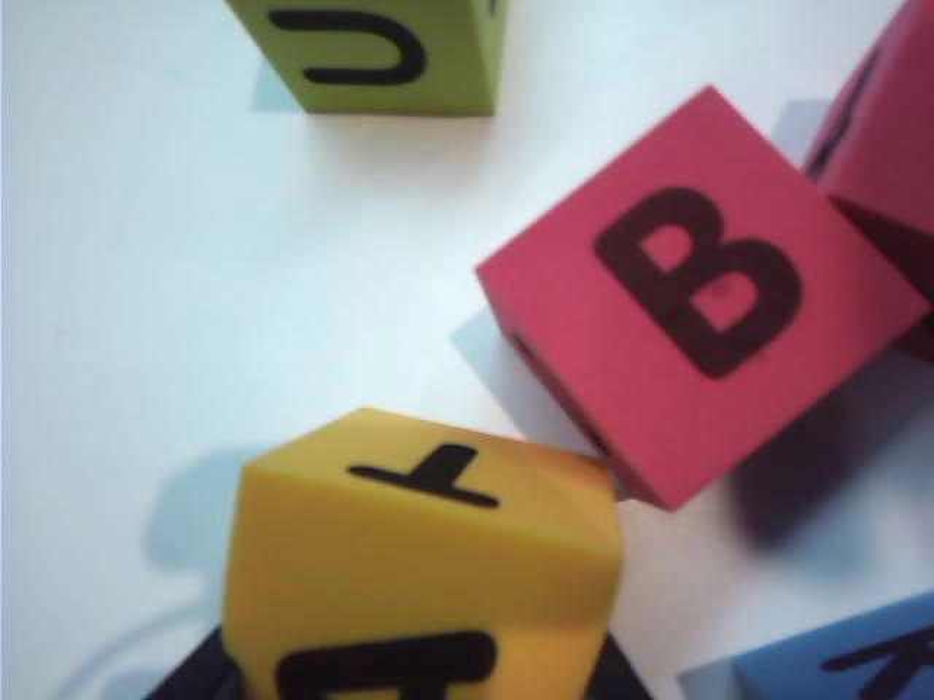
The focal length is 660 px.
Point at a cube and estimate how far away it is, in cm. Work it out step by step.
Pixel: (423, 563)
Edges: (228, 554), (620, 554)
Size in pixels = 620 - 228 = 392 px
True size: about 4.7 cm
Distance from the camera = focal length * true size / size in pixels = 660 * 4.7 / 392 = 7.9 cm
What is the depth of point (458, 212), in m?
0.17
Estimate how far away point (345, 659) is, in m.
0.08
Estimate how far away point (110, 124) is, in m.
0.18
